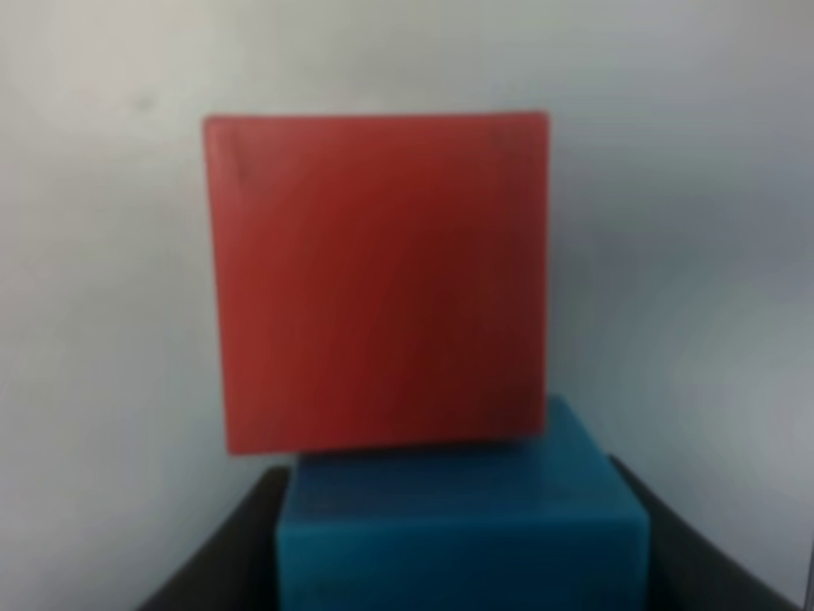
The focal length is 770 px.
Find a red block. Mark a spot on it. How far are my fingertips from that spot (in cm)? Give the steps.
Where the fingertips would meet: pixel (425, 499), depth ≈ 12.0 cm
Red block: pixel (379, 241), depth ≈ 9.6 cm
Ahead = object depth - fingertip depth = 9.6 - 12.0 = -2.4 cm
Right of the fingertips ≈ -0.6 cm
Down from the fingertips ≈ -3.8 cm
Straight-line distance = √(ahead² + right² + down²) = √((-2.4)² + (-0.6)² + (-3.8)²) = 4.5 cm
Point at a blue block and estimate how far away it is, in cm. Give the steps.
Pixel: (522, 525)
Edges: (285, 504), (639, 504)
Apparent size = 639 - 285 = 354 px
True size ≈ 4.3 cm
Distance = focal length · true size / apparent size = 770 · 4.3 / 354 = 9.4 cm
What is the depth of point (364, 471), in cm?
10.3
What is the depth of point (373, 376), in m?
0.10
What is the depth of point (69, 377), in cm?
12.6
